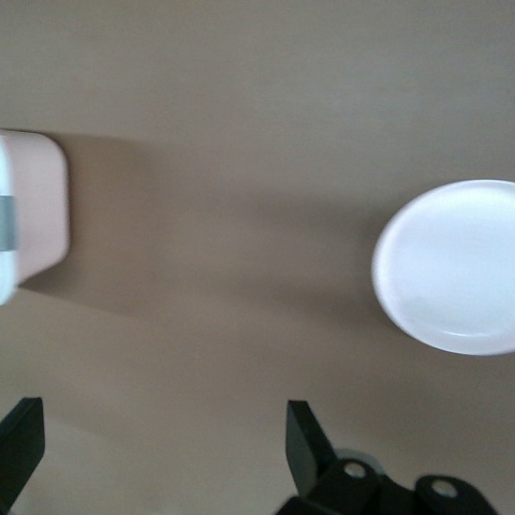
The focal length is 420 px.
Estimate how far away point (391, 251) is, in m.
0.458
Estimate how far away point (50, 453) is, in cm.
78.6
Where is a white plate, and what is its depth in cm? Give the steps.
Pixel: (455, 258)
Edges: (454, 184), (454, 351)
Size in pixels = 351 - 184 = 167 px
Physical size ≈ 18.3 cm
Depth = focal length * physical size / size in pixels = 420 * 18.3 / 167 = 46.0 cm
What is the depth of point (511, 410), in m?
0.458
